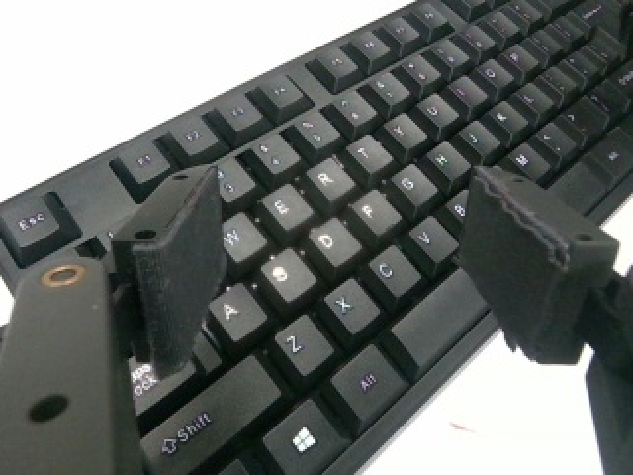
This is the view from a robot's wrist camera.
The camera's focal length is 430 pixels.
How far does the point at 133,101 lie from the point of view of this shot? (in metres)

0.175 m

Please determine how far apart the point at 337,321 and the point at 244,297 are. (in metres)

0.029 m

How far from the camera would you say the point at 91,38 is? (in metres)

0.188 m

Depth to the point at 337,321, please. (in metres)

0.130 m

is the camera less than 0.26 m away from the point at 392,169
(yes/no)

Yes

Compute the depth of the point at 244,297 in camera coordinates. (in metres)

0.126 m

